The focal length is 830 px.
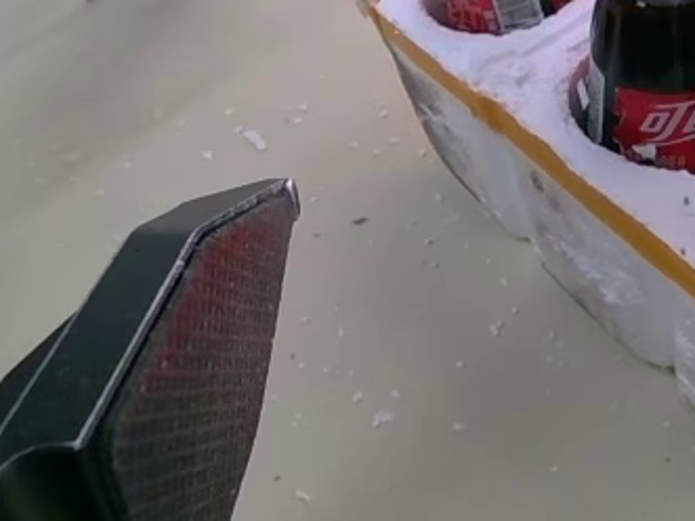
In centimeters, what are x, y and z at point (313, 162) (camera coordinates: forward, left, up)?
(39.7, 1.5, 4.7)

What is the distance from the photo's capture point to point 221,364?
8.0 cm

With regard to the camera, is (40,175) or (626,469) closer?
(626,469)

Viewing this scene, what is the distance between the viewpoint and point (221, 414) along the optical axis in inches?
3.18

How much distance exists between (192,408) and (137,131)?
0.408 m

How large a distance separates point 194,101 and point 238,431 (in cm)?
39.8

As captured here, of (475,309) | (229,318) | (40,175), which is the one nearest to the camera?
(229,318)

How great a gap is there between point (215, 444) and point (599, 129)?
0.187m

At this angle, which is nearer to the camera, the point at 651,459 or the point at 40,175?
the point at 651,459

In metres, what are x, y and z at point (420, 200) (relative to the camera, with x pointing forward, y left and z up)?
(0.358, -0.032, 0.026)

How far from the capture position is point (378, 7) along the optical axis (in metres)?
0.300

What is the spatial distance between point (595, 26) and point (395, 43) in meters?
0.096

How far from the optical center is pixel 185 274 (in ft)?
0.244

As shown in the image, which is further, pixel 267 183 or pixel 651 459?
pixel 651 459

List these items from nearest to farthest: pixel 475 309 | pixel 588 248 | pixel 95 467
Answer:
pixel 95 467 < pixel 588 248 < pixel 475 309

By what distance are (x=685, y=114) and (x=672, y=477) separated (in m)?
0.119

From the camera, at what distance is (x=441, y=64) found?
271mm

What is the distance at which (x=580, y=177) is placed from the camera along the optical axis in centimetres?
22.5

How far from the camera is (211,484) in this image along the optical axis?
0.257 ft

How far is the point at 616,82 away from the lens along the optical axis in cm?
22.0

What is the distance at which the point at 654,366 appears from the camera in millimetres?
277

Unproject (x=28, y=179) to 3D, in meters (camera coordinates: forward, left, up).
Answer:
(0.464, 0.168, 0.044)

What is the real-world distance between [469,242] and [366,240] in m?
0.045
